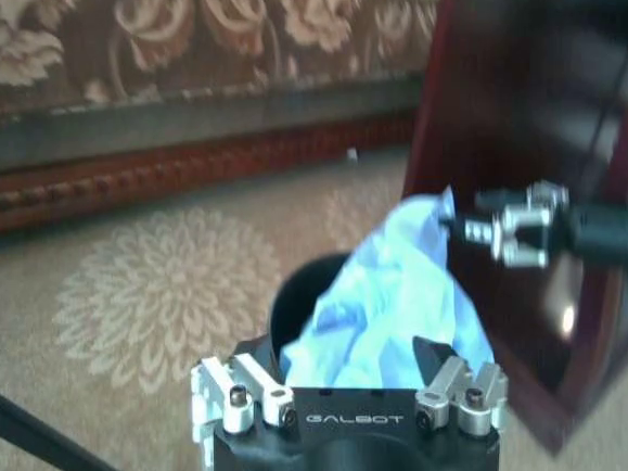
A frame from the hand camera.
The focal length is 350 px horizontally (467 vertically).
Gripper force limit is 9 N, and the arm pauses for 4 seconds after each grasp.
Operator: How far into the scene is the surface at (627, 51), counting from the camera?
Robot: 43.3 cm
Operator: How far from the bin at (298, 293) is the surface at (107, 157)?
Robot: 56.7 cm
Operator: I want to know how far the surface at (407, 438) is from the surface at (246, 253).
Robot: 77.3 cm
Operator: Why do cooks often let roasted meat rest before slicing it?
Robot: Resting helps the meat keep more of its juices when it is cut.
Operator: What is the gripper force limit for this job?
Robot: 9 N
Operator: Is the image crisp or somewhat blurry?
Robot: Somewhat blurry
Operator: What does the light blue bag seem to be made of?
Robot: Thin plastic
Operator: The bin at (298, 293) vs the surface at (400, 13), which is nearer the lens?
Robot: the bin at (298, 293)
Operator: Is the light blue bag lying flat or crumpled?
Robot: The light blue bag is crumpled.
